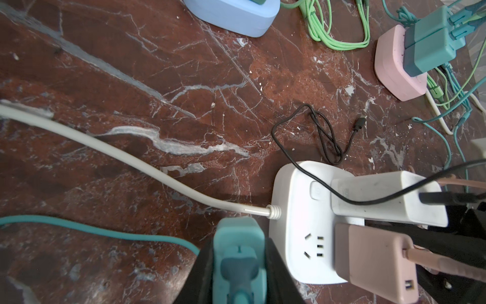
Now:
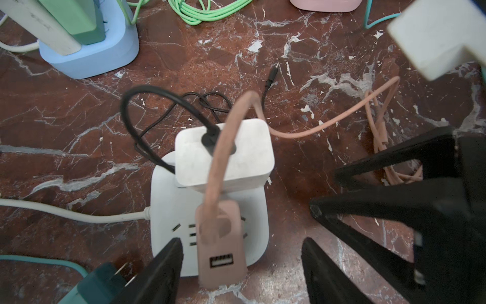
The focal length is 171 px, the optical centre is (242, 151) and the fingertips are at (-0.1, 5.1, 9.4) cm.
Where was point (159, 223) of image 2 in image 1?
[293, 227]
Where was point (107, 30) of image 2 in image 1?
out of view
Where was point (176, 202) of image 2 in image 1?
[309, 211]
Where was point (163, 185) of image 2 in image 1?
[300, 192]
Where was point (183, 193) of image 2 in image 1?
[315, 205]
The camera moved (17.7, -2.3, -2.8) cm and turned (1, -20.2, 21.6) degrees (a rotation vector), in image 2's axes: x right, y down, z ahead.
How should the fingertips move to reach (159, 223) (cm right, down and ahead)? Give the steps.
In image 1: (293, 227)
Lens distortion: small
Corrected for the turn = (293, 227) rotated by (-1, 20.2, -21.6) degrees = (403, 206)
Disparity in x = 403 - 159 = 244 px
Pixels from centre = 403 - 242 = 161 px
Depth = (focal length * move right - pixels from centre * move ahead) / disparity = (171 * 17.7 - 161 * (-2.8)) / 244 = (3026.7 - (-450.8)) / 244 = 3477.5 / 244 = 14.3 cm
Right of the camera: about -6.9 cm
Down from the camera: about 5.6 cm
Offset = (right, down, depth) - fingertips = (-6.9, 5.6, 14.3) - (-0.1, 5.1, 9.4) = (-6.8, 0.5, 4.9) cm
Would the fingertips close on that exact spot? no
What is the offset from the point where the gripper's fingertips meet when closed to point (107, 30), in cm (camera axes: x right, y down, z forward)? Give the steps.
In image 1: out of view, so can't triangulate
Estimated depth: about 19.0 cm
Right of the camera: about -15.0 cm
Down from the camera: about -12.5 cm
Offset = (right, down, depth) - fingertips = (-15.0, -12.5, 19.0) - (-0.1, 5.1, 9.4) = (-14.9, -17.6, 9.6) cm
Would the fingertips close on that exact spot? no
